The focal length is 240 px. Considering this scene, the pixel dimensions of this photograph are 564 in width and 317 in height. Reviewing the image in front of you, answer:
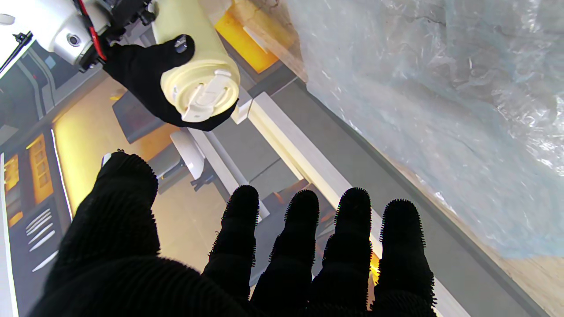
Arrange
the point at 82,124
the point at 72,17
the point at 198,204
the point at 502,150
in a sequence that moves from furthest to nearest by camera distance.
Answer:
the point at 82,124 → the point at 198,204 → the point at 72,17 → the point at 502,150

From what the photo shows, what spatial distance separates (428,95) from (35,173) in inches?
37.51

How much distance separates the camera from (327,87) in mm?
436

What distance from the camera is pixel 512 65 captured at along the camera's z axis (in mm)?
138

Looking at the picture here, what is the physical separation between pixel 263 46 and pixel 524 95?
22.04 inches

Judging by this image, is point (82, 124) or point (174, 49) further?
point (82, 124)

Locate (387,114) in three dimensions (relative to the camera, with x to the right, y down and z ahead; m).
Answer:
(0.148, -0.069, 0.317)

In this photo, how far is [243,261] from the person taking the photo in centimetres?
11.2

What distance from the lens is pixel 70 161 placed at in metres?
0.664

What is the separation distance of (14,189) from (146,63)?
2.506 ft

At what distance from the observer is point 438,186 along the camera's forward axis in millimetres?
340

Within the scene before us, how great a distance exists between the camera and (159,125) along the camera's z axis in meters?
0.615

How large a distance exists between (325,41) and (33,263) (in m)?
0.812

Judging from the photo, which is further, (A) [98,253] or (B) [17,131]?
(B) [17,131]

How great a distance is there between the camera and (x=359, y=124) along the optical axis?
17.19 inches

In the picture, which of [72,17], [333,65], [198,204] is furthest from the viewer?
[198,204]

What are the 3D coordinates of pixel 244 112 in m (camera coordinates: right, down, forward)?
(-0.072, -0.125, 0.559)

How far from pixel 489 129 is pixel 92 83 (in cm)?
96.4

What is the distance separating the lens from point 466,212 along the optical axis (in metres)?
0.322

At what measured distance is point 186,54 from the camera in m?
0.246

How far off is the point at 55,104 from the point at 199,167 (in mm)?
616

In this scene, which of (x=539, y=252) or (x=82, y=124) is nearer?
(x=539, y=252)

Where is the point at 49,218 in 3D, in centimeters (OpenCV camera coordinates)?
(-58.3, 13.2, 61.2)
